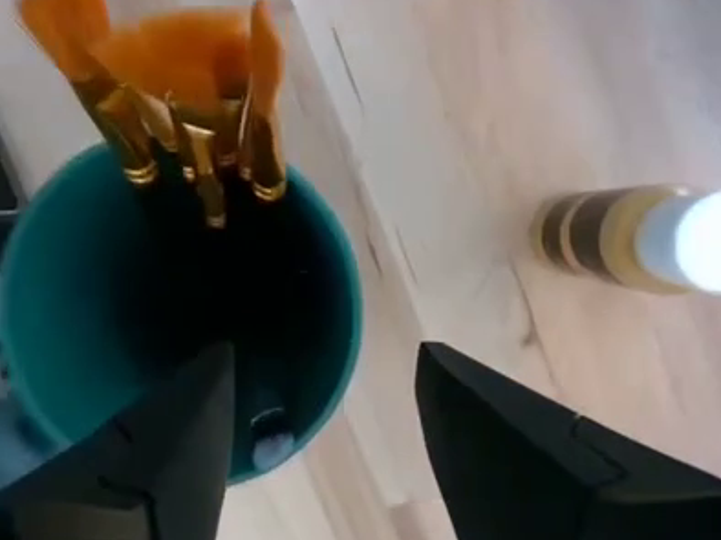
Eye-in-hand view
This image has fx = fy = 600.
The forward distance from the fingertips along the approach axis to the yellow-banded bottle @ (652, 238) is 6.0cm.
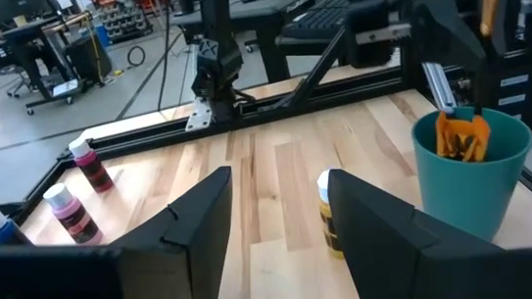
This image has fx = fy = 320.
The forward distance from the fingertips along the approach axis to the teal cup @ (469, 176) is 11.9cm.
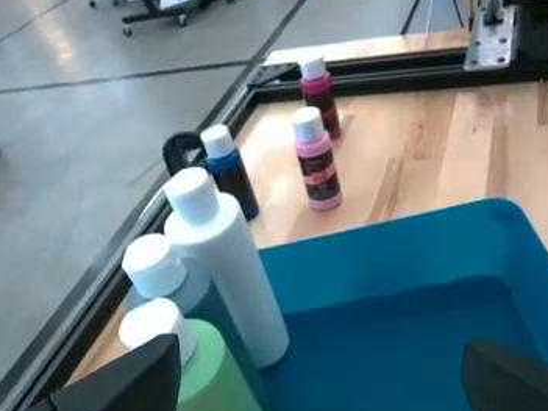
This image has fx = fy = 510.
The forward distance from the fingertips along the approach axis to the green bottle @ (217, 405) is 10.2cm.
